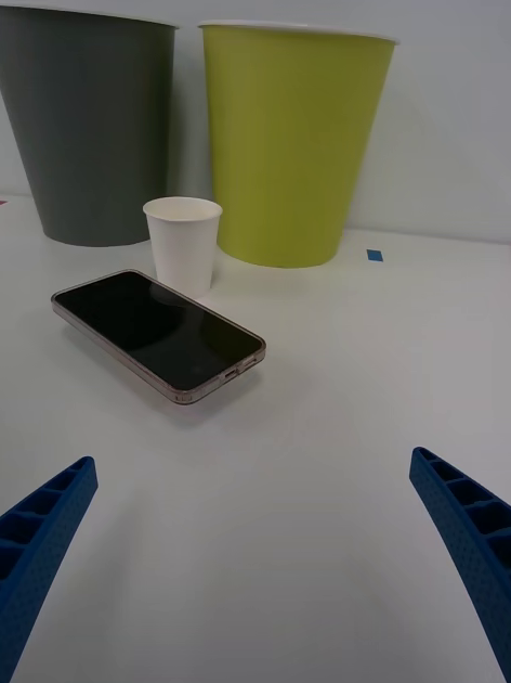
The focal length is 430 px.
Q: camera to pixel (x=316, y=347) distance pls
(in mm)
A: About 363 mm.
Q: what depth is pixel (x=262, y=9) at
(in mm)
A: About 499 mm.
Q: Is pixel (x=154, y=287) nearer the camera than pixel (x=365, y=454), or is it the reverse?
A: Pixel (x=365, y=454).
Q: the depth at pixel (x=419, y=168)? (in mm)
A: About 587 mm.
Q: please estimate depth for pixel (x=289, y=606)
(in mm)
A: About 186 mm.
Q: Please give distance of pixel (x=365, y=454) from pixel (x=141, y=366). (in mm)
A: About 150 mm.
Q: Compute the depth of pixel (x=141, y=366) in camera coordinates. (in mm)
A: About 264 mm.
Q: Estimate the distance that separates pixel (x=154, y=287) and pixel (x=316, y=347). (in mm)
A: About 144 mm.
